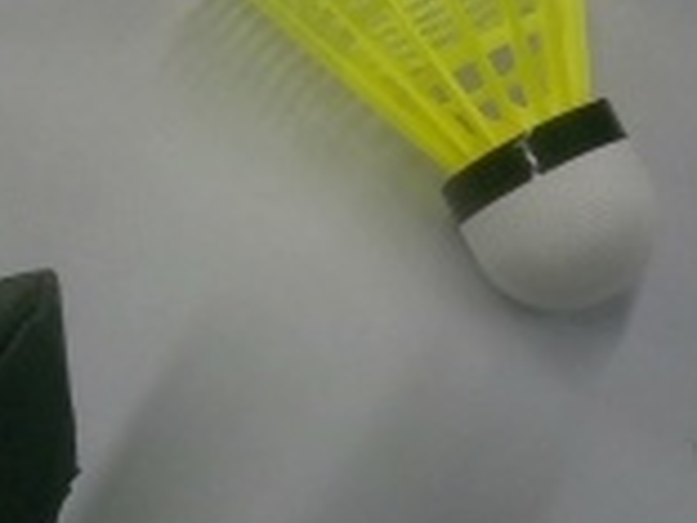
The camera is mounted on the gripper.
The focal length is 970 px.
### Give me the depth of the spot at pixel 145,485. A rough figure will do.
Looks like 12 cm.

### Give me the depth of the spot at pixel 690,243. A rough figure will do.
Looks like 16 cm.

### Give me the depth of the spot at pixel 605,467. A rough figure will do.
Looks like 14 cm.

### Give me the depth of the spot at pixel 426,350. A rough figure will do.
Looks like 14 cm.

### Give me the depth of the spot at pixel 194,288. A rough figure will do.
Looks like 14 cm.

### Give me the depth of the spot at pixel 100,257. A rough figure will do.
Looks like 14 cm.

